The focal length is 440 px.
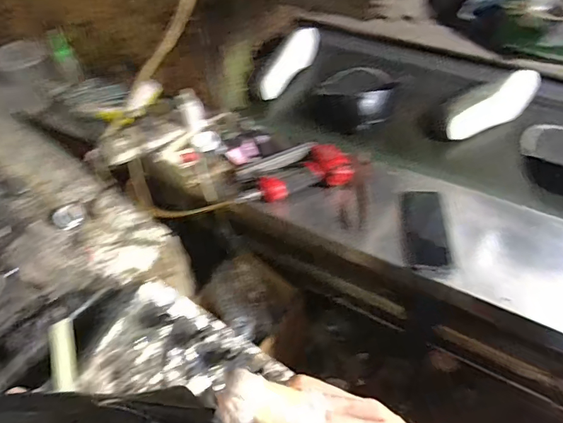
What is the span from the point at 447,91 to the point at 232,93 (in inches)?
20.69

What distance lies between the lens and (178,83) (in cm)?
105.8

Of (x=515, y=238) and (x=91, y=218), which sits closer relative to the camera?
(x=515, y=238)

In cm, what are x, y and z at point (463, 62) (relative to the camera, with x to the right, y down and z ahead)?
(47.2, -38.6, 113.8)

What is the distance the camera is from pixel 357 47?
1203 millimetres

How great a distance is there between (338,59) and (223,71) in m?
0.35

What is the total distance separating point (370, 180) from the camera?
897 millimetres

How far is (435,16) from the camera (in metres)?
1.21

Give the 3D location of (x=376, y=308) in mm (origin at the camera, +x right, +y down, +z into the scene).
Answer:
(325, 333, 1503)

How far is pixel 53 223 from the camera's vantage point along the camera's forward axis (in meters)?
0.94

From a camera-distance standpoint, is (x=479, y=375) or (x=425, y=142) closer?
(x=425, y=142)

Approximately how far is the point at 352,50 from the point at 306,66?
5.27 inches

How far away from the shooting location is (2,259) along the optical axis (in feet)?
2.73

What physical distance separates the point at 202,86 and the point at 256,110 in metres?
0.15

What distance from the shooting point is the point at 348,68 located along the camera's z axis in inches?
45.32

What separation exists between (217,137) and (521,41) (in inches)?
31.14

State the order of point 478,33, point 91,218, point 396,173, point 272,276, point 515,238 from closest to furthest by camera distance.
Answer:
1. point 515,238
2. point 396,173
3. point 91,218
4. point 478,33
5. point 272,276

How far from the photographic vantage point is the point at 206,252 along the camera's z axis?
153.7cm

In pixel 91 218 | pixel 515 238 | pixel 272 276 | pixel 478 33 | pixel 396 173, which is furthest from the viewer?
pixel 272 276

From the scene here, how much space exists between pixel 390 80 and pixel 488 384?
1017mm

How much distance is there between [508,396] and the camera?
1.38m

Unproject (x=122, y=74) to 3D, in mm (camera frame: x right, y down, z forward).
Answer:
(-420, -362, 1157)
